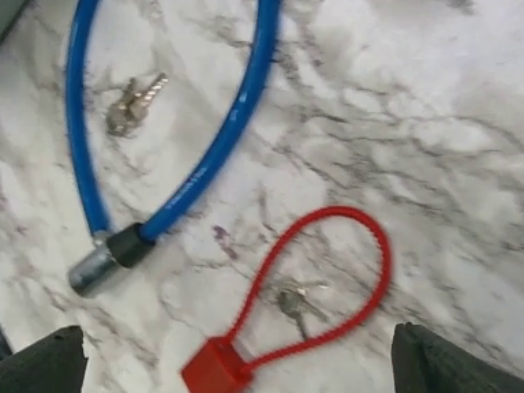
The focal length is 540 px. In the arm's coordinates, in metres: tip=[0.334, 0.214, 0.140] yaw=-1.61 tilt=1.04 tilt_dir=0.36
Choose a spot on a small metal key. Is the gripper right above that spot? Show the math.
Small metal key: pixel (128, 111)
Where the gripper would land: (398, 318)
Offset right in the image ≈ -0.176 m
Offset up in the image ≈ 0.134 m
Image right, in the arm's axes = (cos(yaw), sin(yaw)) = (cos(-1.61), sin(-1.61)) = (-0.039, -0.999)
Image up, in the arm's axes = (-sin(yaw), cos(yaw)) = (0.999, -0.039)
Move = offset right × image right + offset up × image up = -0.176 × (-0.039, -0.999) + 0.134 × (0.999, -0.039) = (0.141, 0.171) m
Goal = tip + move = (0.334, 0.214) + (0.141, 0.171) = (0.475, 0.385) m
Length of the move = √(0.141² + 0.171²) = 0.222 m
Lined up (within 0.02 m)? 0.222 ≥ 0.02, so no
